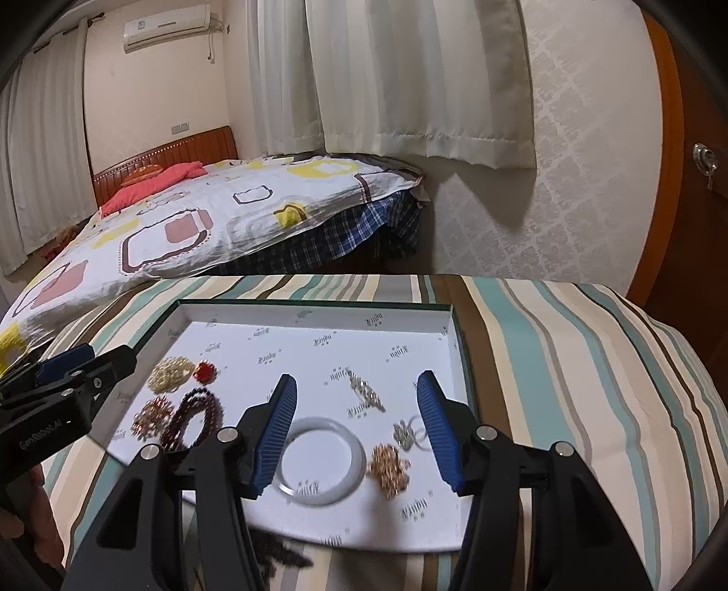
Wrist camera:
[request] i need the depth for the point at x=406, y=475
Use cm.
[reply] Approximately 16.3 centimeters.
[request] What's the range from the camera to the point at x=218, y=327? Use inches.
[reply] It's about 12.4 inches away.
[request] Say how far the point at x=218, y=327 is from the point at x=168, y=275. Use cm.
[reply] Around 34.1 centimeters, point to point.
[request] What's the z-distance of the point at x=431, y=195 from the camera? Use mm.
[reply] Somewhere near 866 millimeters.
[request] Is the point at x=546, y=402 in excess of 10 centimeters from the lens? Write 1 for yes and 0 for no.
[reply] 1
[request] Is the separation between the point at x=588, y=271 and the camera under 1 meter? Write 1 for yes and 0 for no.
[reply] 1
